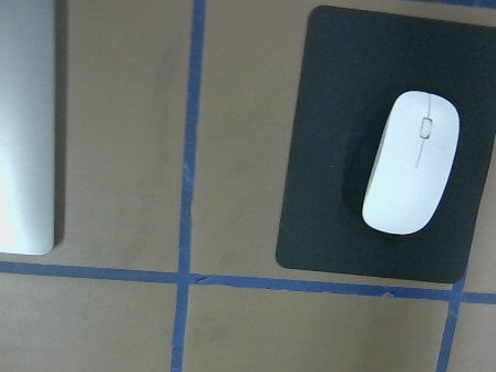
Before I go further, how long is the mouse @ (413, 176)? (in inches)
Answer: 4.4 in
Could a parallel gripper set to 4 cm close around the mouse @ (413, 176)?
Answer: no
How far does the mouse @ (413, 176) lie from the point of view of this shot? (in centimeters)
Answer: 39.7 cm
